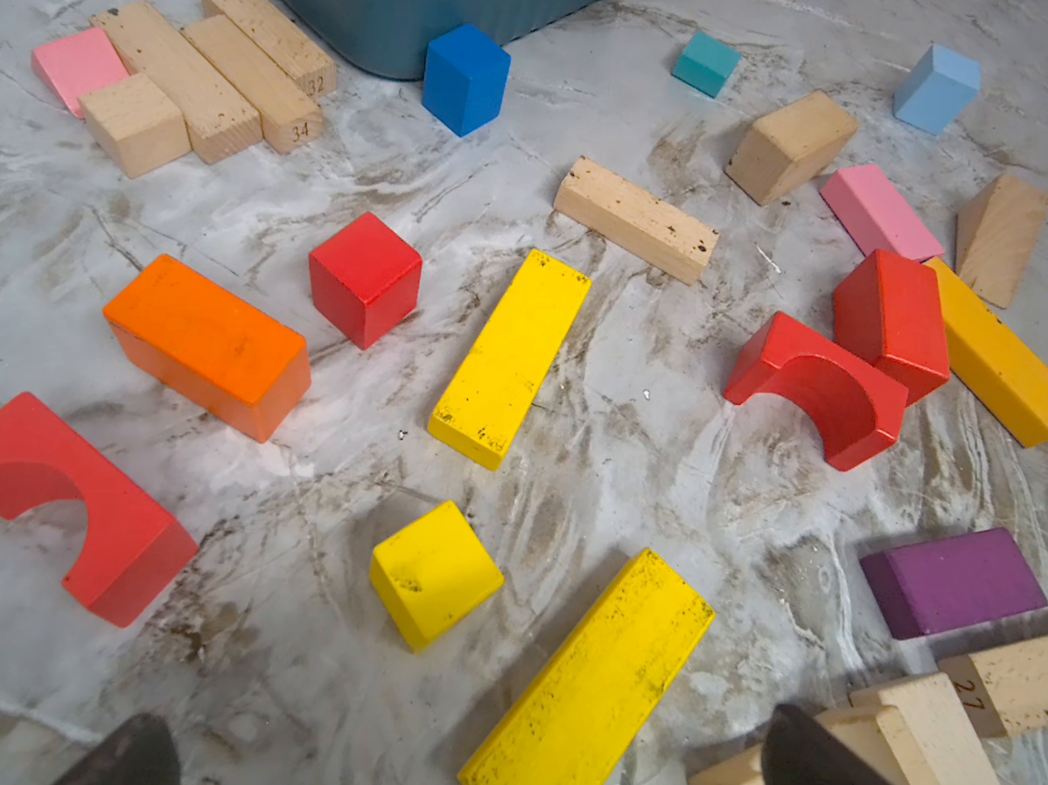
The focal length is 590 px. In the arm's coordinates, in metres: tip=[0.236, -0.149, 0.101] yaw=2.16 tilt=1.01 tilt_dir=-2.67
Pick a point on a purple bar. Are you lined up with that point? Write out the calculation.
Purple bar: at (960, 580)
Spot straight below the gripper: (415, 752)
Offset right in the picture ≈ 0.190 m
Offset up in the picture ≈ 0.049 m
Picture right, in the arm's axes = (cos(yaw), sin(yaw)) = (cos(2.16), sin(2.16)) = (-0.556, 0.831)
Picture up, in the arm's axes = (-sin(yaw), cos(yaw)) = (-0.831, -0.556)
Move = offset right · picture right + offset up · picture up = 0.190 · (-0.556, 0.831) + 0.049 · (-0.831, -0.556) = (-0.146, 0.131) m
New position = tip + move = (0.236, -0.149) + (-0.146, 0.131) = (0.090, -0.018) m
Length of the move = √((-0.146)² + 0.131²) = 0.196 m
Lined up (within 0.02 m)? 0.196 ≥ 0.02, so no
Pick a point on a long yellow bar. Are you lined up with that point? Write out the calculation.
Long yellow bar: at (1018, 388)
Spot straight below the gripper: (415, 752)
Offset right in the picture ≈ 0.255 m
Offset up in the picture ≈ 0.128 m
Picture right, in the arm's axes = (cos(yaw), sin(yaw)) = (cos(2.16), sin(2.16)) = (-0.556, 0.831)
Picture up, in the arm's axes = (-sin(yaw), cos(yaw)) = (-0.831, -0.556)
Move = offset right · picture right + offset up · picture up = 0.255 · (-0.556, 0.831) + 0.128 · (-0.831, -0.556) = (-0.248, 0.141) m
New position = tip + move = (0.236, -0.149) + (-0.248, 0.141) = (-0.012, -0.008) m
Length of the move = √((-0.248)² + 0.141²) = 0.285 m
Lined up (within 0.02 m)? 0.285 ≥ 0.02, so no
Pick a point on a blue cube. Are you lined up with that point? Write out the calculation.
Blue cube: at (943, 86)
Spot straight below the gripper: (415, 752)
Offset right in the picture ≈ 0.293 m
Offset up in the picture ≈ 0.316 m
Picture right, in the arm's axes = (cos(yaw), sin(yaw)) = (cos(2.16), sin(2.16)) = (-0.556, 0.831)
Picture up, in the arm's axes = (-sin(yaw), cos(yaw)) = (-0.831, -0.556)
Move = offset right · picture right + offset up · picture up = 0.293 · (-0.556, 0.831) + 0.316 · (-0.831, -0.556) = (-0.426, 0.068) m
New position = tip + move = (0.236, -0.149) + (-0.426, 0.068) = (-0.190, -0.081) m
Length of the move = √((-0.426)² + 0.068²) = 0.431 m
Lined up (within 0.02 m)? 0.431 ≥ 0.02, so no
